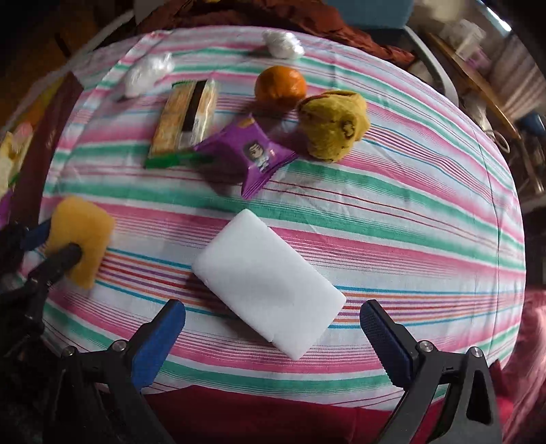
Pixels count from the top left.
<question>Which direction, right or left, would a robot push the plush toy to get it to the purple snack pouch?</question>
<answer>Left.</answer>
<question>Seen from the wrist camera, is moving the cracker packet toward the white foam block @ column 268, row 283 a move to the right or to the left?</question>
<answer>Right.</answer>
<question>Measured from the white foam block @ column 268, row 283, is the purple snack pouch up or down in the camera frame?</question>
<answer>Up.</answer>
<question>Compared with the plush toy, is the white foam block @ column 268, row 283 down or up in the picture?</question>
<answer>Down.</answer>
